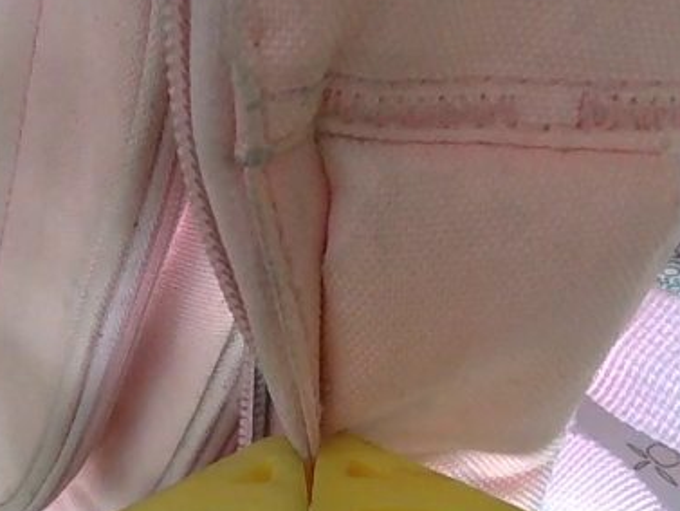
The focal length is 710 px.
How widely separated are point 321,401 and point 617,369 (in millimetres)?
78

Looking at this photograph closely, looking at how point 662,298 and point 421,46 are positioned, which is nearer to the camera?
point 421,46

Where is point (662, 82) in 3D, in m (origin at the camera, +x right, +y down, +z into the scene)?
(0.035, -0.019, 0.077)

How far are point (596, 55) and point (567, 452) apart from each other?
11.2 centimetres

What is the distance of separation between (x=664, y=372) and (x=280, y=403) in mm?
86

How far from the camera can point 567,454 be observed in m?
0.163

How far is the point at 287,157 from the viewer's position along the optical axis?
2.95 inches

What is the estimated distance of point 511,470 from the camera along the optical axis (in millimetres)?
101

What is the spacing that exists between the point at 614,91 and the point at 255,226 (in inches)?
1.62

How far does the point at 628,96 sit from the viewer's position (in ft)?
0.251

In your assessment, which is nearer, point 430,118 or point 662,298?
point 430,118

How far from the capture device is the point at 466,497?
2.95 inches

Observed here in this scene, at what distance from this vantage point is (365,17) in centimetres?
6.9

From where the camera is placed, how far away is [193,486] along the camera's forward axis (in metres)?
0.077

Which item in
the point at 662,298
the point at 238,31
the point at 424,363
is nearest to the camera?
the point at 238,31

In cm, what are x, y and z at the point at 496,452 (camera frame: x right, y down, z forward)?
(2.1, 2.6, 9.9)

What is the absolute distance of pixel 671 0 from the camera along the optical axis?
72 mm

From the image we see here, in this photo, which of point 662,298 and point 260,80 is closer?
point 260,80

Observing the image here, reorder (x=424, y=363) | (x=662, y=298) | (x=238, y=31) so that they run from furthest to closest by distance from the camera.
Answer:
(x=662, y=298) → (x=424, y=363) → (x=238, y=31)

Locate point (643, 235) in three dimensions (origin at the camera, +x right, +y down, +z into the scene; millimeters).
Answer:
(35, -2, 84)

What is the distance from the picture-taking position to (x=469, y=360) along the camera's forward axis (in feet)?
0.292

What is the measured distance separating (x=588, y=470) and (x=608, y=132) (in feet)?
0.348

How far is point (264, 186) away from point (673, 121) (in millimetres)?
46
